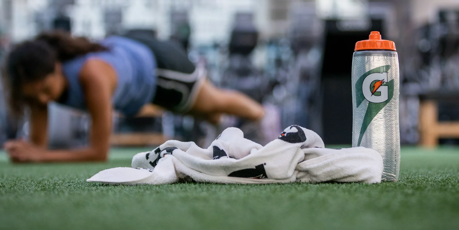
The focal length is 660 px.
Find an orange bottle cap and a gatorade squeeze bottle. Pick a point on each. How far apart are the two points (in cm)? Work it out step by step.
Orange bottle cap: pixel (375, 43), depth ≈ 133.5 cm
Gatorade squeeze bottle: pixel (377, 101), depth ≈ 132.8 cm
Difference across the image ≈ 11.7 cm
Depth difference = 133.5 - 132.8 = 0.7 cm
Distance = √(difference across the image² + depth difference²) = √(11.7² + 0.7²) = 11.7 cm
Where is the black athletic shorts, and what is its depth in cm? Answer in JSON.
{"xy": [173, 75], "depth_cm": 253.7}
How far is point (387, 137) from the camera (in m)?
1.344
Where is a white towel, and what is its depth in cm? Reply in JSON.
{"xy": [250, 162], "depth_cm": 131.4}
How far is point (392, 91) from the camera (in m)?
1.334
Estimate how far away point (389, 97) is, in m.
1.331
